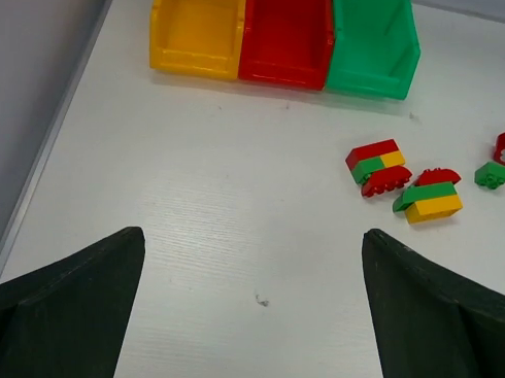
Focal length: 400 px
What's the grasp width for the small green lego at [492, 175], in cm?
The small green lego at [492, 175]: about 4.0 cm.

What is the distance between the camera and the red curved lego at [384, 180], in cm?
I'd estimate 51.0 cm.

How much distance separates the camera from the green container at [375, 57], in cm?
Estimated at 63.0 cm.

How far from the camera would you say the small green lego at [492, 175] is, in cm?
The depth is 54.3 cm.

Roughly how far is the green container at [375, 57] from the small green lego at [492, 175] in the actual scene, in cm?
Looks like 24.8 cm.

